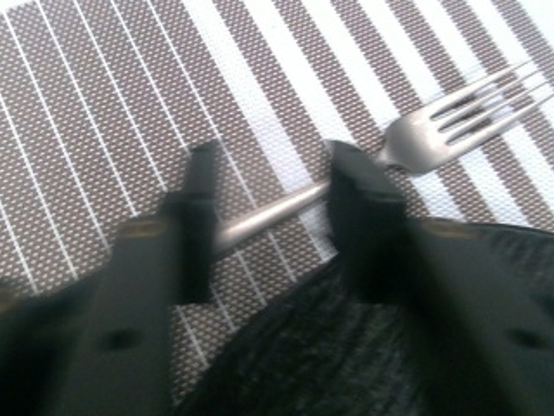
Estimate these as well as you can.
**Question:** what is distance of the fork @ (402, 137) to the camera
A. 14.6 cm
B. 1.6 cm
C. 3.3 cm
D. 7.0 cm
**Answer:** A.

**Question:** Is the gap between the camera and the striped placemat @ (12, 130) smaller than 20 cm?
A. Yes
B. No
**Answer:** A.

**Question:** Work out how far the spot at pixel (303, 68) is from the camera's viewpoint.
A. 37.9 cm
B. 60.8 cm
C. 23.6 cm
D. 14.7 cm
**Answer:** D.

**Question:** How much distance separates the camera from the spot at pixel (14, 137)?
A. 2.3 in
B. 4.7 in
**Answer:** B.

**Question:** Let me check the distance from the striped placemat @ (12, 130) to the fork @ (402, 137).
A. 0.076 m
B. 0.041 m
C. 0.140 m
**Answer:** C.

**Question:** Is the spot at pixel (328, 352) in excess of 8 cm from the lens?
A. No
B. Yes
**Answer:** B.

